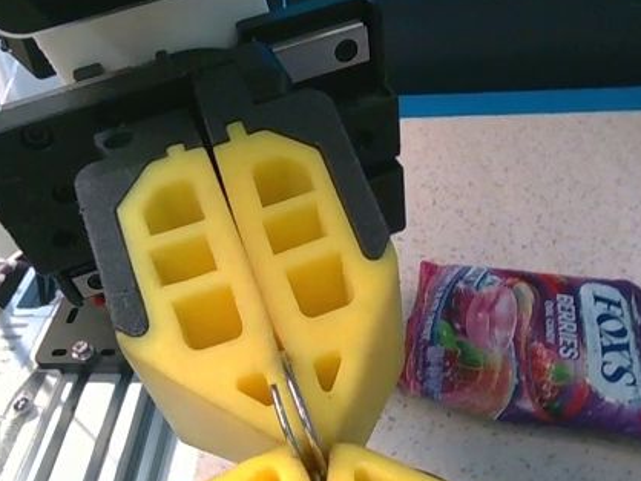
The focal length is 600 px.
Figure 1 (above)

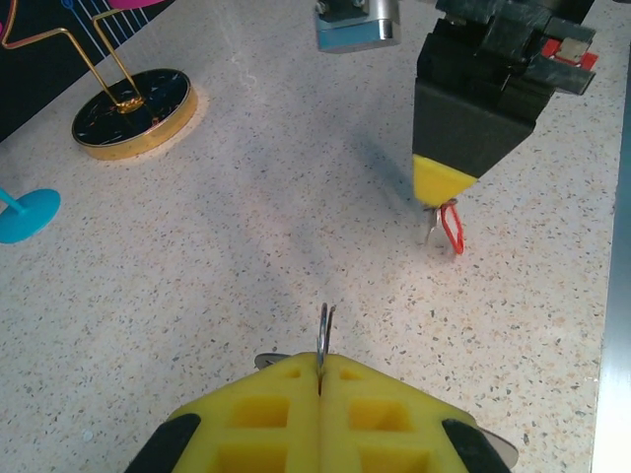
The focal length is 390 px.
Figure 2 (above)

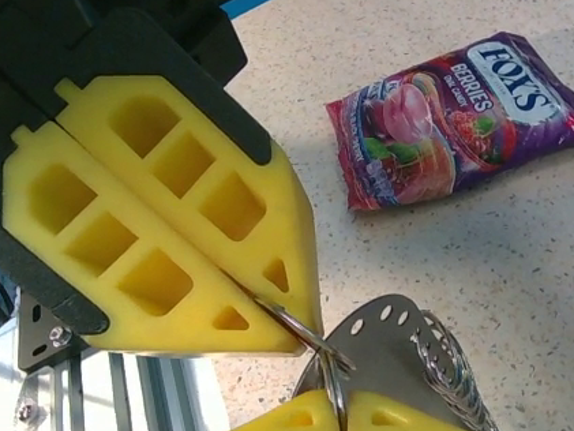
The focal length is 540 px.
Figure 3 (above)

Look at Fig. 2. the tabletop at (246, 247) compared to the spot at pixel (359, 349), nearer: the spot at pixel (359, 349)
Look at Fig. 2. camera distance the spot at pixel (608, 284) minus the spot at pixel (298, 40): -27.4 centimeters
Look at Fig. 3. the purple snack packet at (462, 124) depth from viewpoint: 32.8 centimeters
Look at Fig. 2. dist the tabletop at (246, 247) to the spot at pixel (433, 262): 15.0 centimeters
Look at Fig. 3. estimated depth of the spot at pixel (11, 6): 10.3 centimeters
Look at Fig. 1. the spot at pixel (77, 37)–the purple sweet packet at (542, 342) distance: 32.0 centimeters
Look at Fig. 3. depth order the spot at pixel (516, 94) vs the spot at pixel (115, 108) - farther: the spot at pixel (516, 94)
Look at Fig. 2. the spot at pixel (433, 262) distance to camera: 28.0 centimeters
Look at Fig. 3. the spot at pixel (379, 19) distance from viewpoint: 49.6 centimeters
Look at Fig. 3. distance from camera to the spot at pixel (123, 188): 10.0 centimeters
